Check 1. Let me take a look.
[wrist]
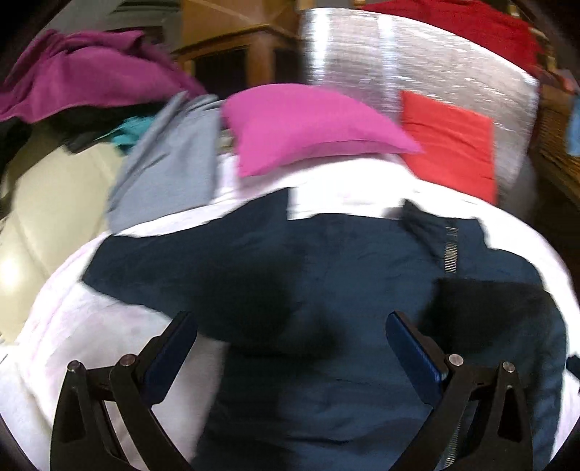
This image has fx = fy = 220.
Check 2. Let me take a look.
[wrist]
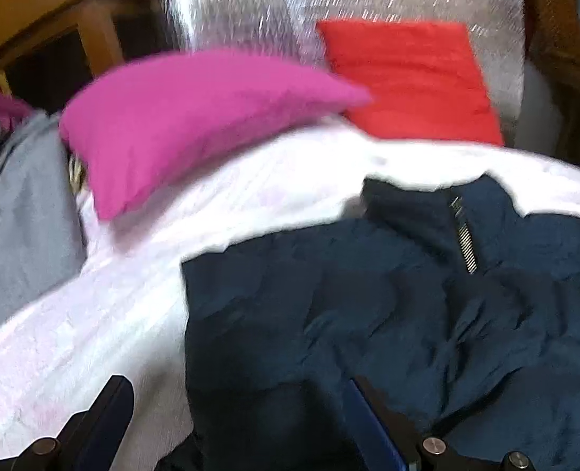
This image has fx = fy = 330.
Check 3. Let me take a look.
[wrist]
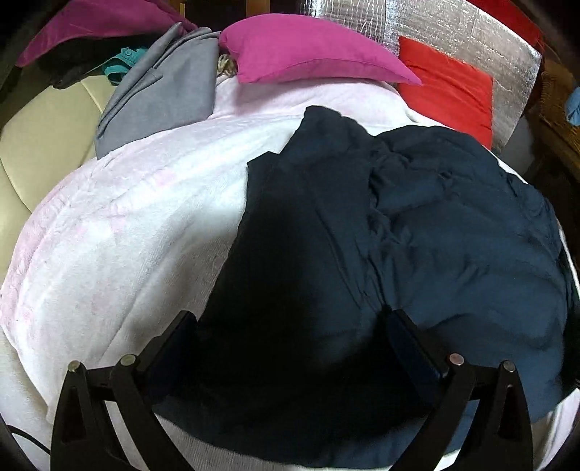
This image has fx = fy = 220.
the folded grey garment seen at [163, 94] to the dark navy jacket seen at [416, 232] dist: 19.2 inches
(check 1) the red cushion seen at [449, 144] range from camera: 21.0 inches
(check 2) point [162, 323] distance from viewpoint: 9.9 inches
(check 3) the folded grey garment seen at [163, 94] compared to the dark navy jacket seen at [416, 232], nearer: the dark navy jacket
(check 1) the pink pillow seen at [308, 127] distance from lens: 13.7 inches
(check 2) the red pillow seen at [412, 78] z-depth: 25.2 inches
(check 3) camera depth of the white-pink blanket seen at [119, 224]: 7.3 inches
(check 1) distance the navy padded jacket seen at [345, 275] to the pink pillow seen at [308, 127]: 10.5 inches
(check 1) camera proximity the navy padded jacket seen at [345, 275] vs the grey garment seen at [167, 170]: the navy padded jacket
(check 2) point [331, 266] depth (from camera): 10.1 inches
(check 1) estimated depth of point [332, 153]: 16.3 inches
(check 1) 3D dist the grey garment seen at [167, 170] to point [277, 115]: 10.2 inches
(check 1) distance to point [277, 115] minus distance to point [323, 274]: 4.5 inches
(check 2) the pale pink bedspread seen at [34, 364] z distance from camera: 9.0 inches
